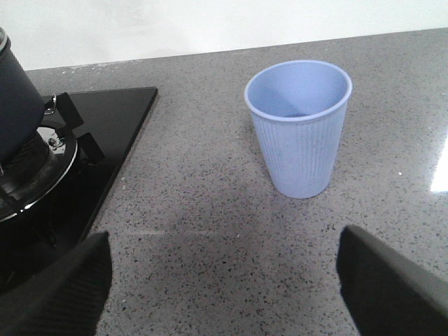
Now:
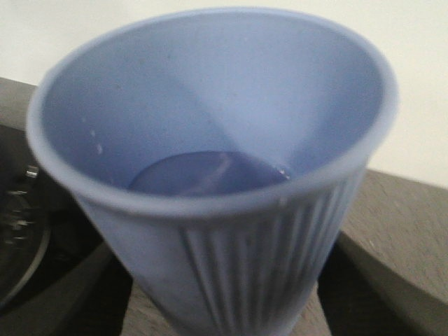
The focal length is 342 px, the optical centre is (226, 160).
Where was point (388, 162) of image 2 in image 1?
[311, 29]
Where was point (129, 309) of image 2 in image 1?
on the gripper
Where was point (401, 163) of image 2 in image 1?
[320, 26]
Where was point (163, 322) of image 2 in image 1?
on the gripper
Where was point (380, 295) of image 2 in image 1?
on the gripper
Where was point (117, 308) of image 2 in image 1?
on the gripper
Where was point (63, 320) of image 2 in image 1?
on the gripper
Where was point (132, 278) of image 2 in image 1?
on the gripper
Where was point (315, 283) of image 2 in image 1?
on the gripper
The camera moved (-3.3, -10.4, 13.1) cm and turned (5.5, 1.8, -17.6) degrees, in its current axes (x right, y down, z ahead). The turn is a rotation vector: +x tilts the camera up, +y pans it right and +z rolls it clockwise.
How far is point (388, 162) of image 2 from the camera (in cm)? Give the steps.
Match in image 1: (311, 29)
Lens distortion: small
Corrected for the turn = (311, 29) rotated by (-5.5, -1.8, 17.6) degrees = (327, 95)
Disparity in y = 95 - 162 = -67 px
Pixels from centre = 95 - 160 = -65 px
Depth = (focal length * move down - pixels from centre * move ahead) / disparity = (342 * (-10.4) - (-65) * 13.1) / (-67) = (-3556.8 - (-851.5)) / (-67) = -2705.3 / (-67) = 40.4 cm
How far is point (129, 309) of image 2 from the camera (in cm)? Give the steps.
Match in image 1: it moves with the camera, so can't triangulate
Depth by eye ~ 7.1 cm
